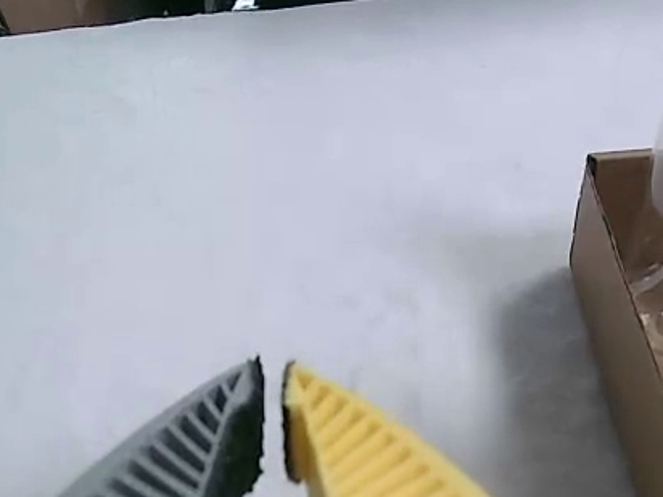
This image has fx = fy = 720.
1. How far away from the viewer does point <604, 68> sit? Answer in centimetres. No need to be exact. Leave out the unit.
37
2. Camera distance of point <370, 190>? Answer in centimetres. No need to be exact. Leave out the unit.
32
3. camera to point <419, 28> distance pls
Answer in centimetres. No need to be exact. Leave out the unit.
42
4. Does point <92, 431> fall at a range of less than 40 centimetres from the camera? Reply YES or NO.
YES
